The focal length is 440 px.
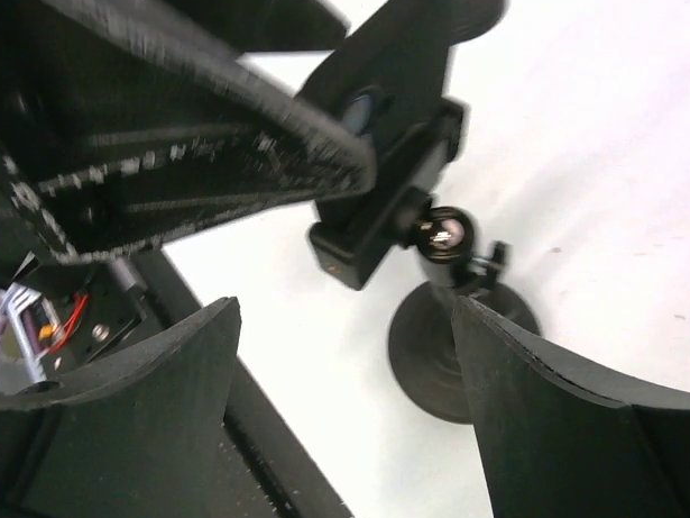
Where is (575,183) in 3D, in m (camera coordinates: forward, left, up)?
(0.366, -0.194, 0.063)

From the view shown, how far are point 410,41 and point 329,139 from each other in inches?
2.00

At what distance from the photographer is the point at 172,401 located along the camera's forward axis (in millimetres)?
96

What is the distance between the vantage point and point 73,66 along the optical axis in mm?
95

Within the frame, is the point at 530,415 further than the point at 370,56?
No

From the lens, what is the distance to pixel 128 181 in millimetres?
114

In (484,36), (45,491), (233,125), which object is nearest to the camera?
(45,491)

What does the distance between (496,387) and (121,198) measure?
10.8 cm

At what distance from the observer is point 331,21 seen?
0.183 m

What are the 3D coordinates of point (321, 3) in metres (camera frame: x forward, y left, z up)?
(0.178, 0.010, 0.104)

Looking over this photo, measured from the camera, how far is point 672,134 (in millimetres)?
360

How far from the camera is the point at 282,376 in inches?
14.40

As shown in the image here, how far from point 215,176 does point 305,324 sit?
10.78 inches

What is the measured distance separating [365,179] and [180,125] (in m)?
0.051

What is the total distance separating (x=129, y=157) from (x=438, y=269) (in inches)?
4.81

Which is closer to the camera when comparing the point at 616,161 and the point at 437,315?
the point at 437,315

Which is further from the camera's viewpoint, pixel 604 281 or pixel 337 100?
pixel 604 281

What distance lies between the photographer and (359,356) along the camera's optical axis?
1.163ft

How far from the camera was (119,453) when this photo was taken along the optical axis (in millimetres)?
74

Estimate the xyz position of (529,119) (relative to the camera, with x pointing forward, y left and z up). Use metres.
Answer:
(0.406, -0.172, 0.130)

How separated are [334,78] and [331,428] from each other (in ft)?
0.908

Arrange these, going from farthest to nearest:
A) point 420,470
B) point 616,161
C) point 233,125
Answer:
point 616,161 > point 420,470 > point 233,125

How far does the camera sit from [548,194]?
36.8 centimetres
